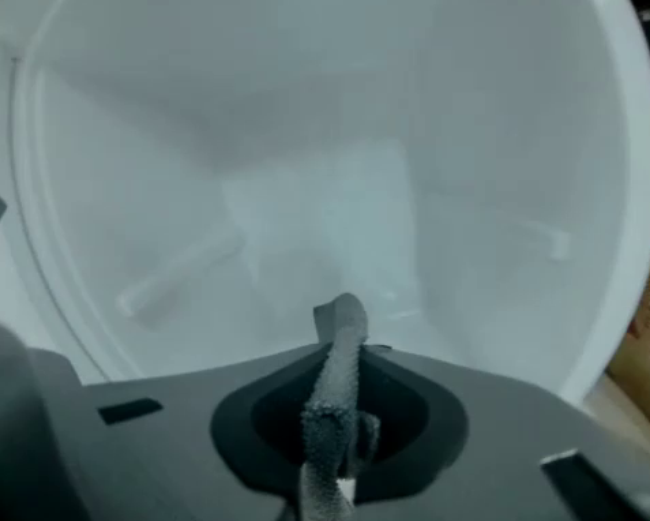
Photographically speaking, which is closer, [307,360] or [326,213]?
[307,360]

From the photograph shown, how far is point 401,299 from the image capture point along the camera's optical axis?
23.7 centimetres

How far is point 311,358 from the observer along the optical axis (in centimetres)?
8.9

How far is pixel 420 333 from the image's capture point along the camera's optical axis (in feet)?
0.786

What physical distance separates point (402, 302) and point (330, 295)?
88mm

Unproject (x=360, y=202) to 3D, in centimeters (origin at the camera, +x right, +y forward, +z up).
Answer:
(3.7, 20.7, 6.1)

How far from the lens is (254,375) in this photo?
7.1 cm

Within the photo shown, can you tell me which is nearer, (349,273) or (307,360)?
(307,360)

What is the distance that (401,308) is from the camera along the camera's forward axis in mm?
241

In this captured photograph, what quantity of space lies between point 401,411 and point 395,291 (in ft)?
0.587

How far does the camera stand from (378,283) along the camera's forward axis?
0.769 ft

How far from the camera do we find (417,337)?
0.240m

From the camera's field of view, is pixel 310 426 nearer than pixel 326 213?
Yes

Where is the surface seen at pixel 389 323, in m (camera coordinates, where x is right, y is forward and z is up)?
(0.079, 0.246, -0.081)

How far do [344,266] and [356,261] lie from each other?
0.015m

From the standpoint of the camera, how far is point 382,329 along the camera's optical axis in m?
0.249

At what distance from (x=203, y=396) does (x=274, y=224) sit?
186 millimetres

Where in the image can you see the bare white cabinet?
(315, 156)
